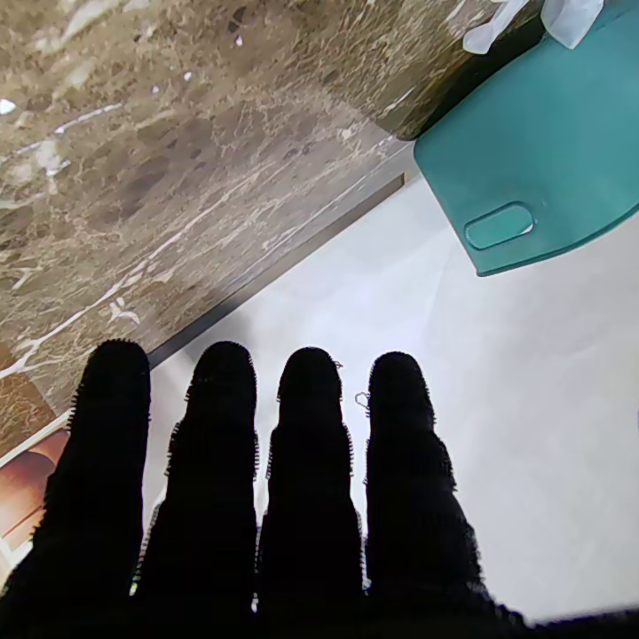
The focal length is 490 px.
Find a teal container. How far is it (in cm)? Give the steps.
Pixel: (564, 143)
Edges: (515, 60), (622, 220)
Size in the image = √((622 − 515)² + (220 − 60)²) = 192 px
True size ≈ 15.5 cm
Distance = focal length × true size / size in the image = 490 × 15.5 / 192 = 39.6 cm
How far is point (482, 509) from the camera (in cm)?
55.9
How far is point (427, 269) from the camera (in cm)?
64.2
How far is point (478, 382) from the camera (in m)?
0.603
